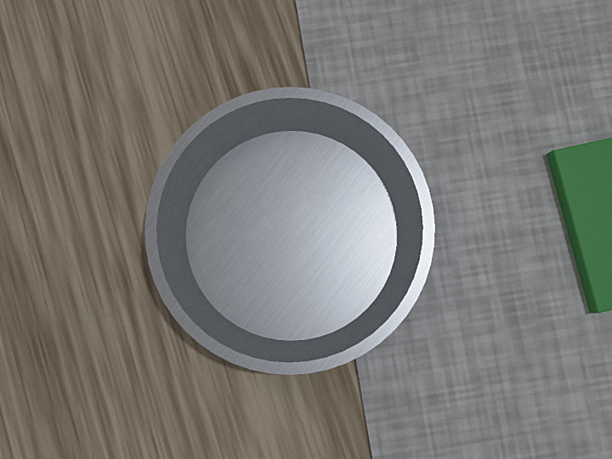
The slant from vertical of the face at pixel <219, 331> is 15 deg.
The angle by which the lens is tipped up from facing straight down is 7 deg.
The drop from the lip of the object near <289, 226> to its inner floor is 26mm.
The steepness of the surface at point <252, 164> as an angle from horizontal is 0 deg.
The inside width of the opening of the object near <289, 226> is 112mm.
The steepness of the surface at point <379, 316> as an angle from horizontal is 75 deg.
